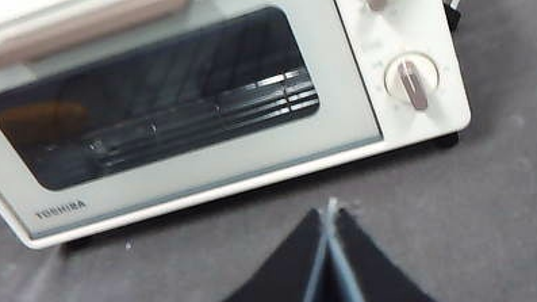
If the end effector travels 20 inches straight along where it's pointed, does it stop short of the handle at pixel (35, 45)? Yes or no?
No.

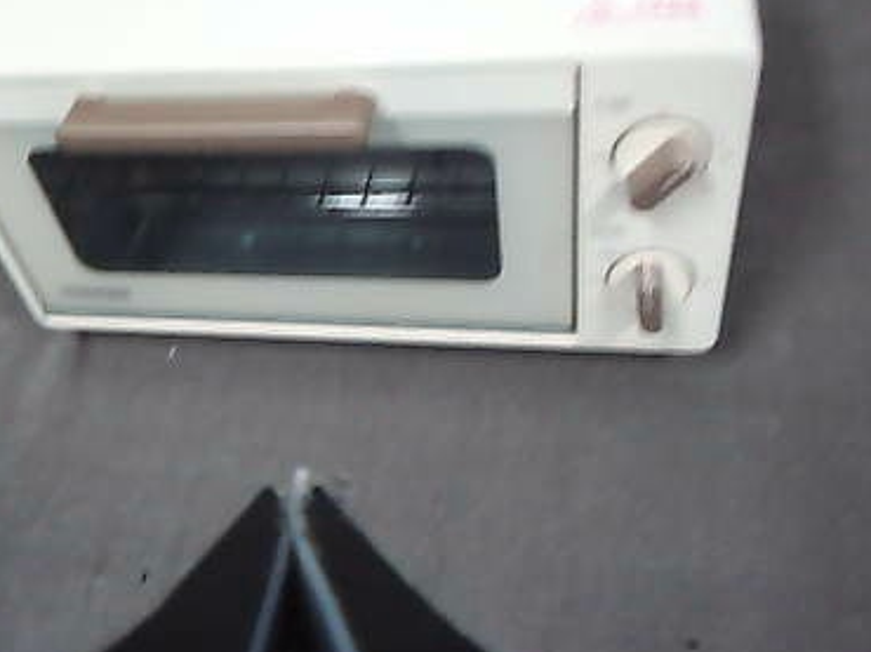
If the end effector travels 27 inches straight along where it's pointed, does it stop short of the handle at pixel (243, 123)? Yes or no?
No.

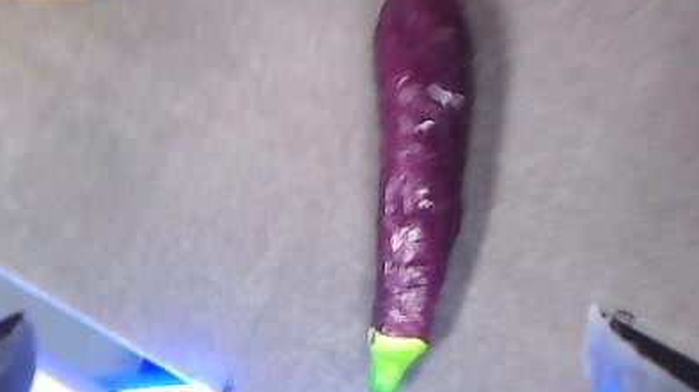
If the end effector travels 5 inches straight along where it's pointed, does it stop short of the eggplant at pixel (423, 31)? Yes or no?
Yes.

